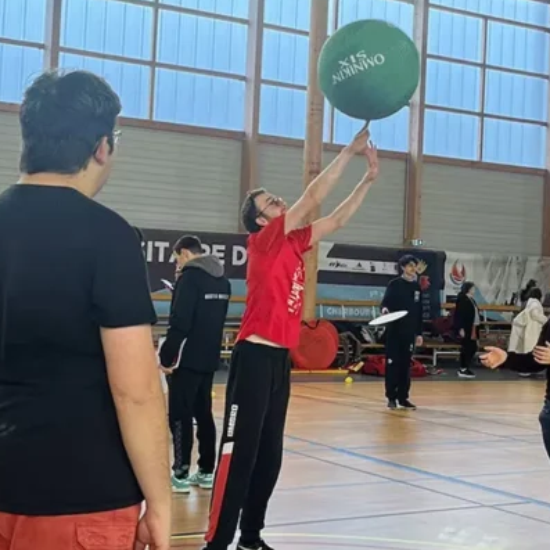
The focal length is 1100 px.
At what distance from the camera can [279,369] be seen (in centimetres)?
455

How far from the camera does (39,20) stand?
1715 centimetres

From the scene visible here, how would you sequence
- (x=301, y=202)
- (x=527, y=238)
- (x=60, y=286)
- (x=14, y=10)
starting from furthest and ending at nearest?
(x=527, y=238), (x=14, y=10), (x=301, y=202), (x=60, y=286)

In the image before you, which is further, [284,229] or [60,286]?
[284,229]

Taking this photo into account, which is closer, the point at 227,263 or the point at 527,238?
the point at 227,263

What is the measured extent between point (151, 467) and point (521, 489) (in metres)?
5.47

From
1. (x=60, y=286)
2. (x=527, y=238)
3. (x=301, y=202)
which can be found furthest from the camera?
(x=527, y=238)

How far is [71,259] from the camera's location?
74.6 inches

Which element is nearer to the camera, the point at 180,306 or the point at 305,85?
the point at 180,306

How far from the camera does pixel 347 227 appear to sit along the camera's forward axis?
63.6 ft

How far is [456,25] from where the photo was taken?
20626mm

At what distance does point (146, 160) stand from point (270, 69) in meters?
2.85

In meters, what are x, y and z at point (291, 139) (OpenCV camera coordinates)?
(0.29, -2.30, 19.04)

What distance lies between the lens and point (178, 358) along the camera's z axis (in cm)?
667

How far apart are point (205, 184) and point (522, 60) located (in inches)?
282

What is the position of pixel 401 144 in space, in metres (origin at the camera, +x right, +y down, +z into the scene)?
(2.30, -2.35, 20.16)

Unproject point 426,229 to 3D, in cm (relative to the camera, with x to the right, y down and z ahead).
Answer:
(279, -84, 2034)

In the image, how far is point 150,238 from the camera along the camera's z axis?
55.7 ft

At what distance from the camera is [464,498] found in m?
6.60

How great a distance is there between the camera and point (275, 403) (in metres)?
4.57

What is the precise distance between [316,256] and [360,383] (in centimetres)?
312

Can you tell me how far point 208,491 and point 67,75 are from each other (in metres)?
4.81

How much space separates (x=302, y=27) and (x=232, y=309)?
5.02 meters
